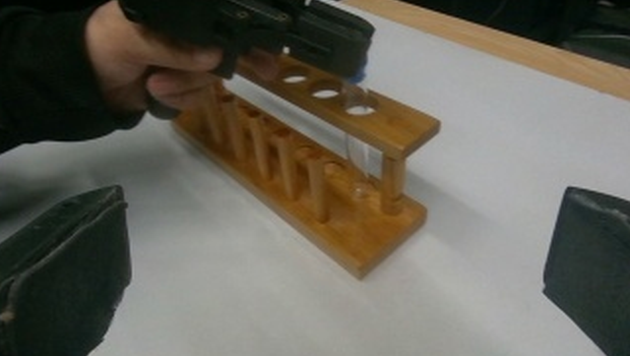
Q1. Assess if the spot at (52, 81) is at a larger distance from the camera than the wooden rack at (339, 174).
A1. No.

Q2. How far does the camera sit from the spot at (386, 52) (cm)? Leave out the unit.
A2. 49.1

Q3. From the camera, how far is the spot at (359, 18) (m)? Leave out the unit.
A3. 0.236

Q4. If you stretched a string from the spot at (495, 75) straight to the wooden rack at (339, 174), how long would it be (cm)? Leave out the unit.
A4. 22.1

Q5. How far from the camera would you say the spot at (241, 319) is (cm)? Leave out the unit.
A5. 25.3

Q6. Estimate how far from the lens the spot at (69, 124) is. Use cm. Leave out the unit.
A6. 27.5

